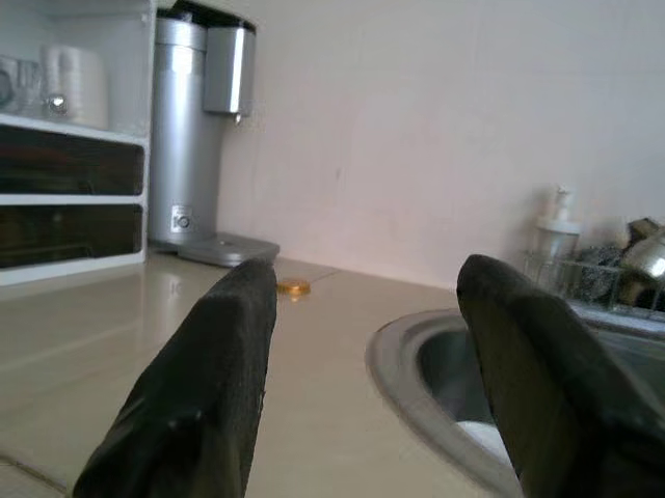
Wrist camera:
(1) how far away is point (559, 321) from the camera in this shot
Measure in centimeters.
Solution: 6.8 centimeters.
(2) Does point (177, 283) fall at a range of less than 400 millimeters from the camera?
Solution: No.
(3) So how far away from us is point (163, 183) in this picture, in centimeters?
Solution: 68.1 centimeters.
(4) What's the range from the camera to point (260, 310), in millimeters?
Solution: 82 millimeters.
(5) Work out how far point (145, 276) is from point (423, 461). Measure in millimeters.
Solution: 455 millimeters.
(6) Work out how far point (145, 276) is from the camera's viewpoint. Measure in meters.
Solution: 0.574 meters.
